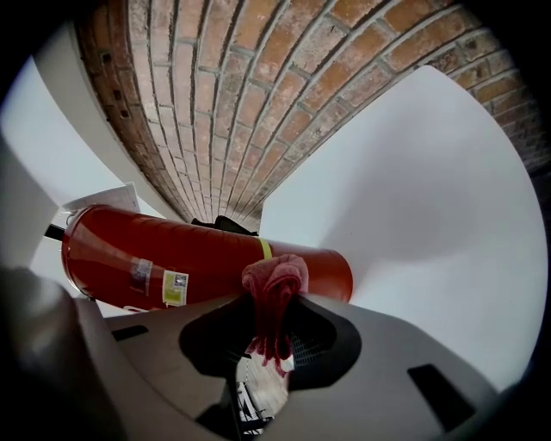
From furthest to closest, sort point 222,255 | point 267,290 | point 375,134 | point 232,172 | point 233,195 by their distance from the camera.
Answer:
point 233,195, point 232,172, point 375,134, point 222,255, point 267,290

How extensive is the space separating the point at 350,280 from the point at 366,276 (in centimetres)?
2.6

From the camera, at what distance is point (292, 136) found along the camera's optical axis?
32.0 centimetres

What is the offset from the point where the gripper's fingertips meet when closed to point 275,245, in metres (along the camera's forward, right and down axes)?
(0.061, 0.012, -0.030)

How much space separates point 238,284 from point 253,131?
38.4cm

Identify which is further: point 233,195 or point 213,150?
point 233,195

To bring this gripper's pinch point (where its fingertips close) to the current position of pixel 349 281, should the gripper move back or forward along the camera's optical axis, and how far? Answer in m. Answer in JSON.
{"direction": "forward", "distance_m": 0.074}

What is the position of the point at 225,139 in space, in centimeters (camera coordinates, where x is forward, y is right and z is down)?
(35.1, -14.6, -27.9)

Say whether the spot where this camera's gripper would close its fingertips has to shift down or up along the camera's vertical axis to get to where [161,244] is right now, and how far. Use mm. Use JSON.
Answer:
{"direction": "up", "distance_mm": 37}

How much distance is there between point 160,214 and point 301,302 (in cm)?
114.3

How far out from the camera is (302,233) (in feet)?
1.127

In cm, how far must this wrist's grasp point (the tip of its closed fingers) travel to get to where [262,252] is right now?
4.8

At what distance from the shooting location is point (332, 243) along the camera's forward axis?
0.243m

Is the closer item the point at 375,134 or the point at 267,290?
the point at 267,290

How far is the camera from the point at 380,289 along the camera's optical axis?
0.459ft

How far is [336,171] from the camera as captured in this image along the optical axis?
265 millimetres

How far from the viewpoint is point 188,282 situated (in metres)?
0.100

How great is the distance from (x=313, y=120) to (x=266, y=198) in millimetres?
488

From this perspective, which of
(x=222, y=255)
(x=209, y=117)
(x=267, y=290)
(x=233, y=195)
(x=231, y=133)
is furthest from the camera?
(x=233, y=195)

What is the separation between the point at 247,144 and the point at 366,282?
1.507 ft

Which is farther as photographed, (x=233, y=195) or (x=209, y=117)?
(x=233, y=195)

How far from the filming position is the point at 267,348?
0.279 ft

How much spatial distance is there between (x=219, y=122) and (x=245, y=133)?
8.0 cm

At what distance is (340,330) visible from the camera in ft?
0.155

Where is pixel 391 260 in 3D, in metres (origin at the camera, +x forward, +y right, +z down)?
(0.137, 0.161, 0.044)

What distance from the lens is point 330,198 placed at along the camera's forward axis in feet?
0.888

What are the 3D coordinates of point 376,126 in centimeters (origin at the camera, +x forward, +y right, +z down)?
(17.1, 20.0, -19.4)
